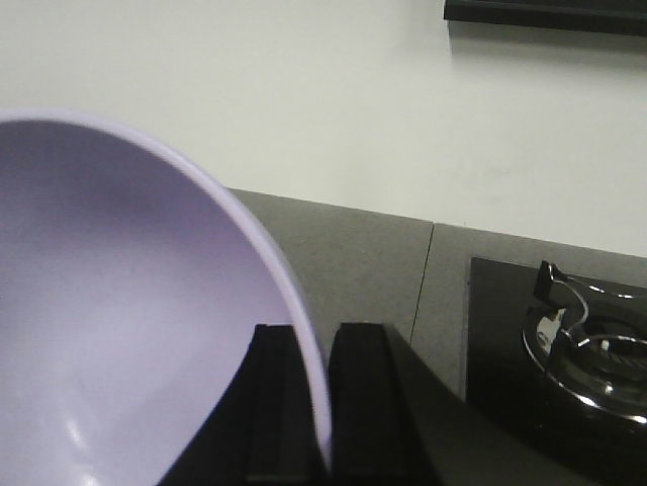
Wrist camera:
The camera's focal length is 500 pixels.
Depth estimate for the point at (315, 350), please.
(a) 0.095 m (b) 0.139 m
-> a
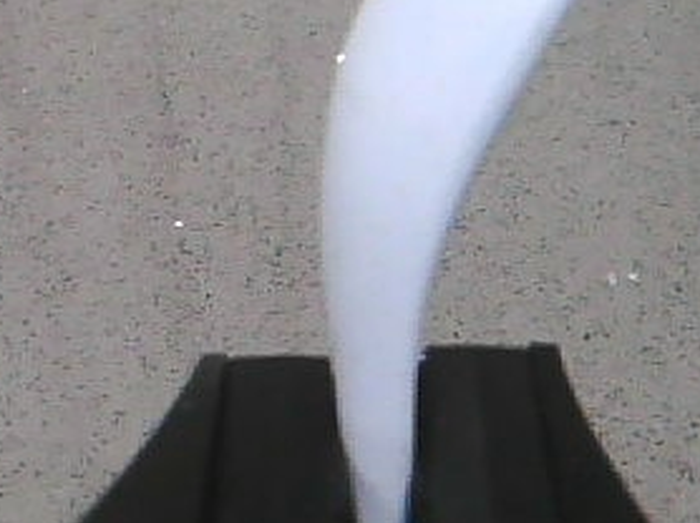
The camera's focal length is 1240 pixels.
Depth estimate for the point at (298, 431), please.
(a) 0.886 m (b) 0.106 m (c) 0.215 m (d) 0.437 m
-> b
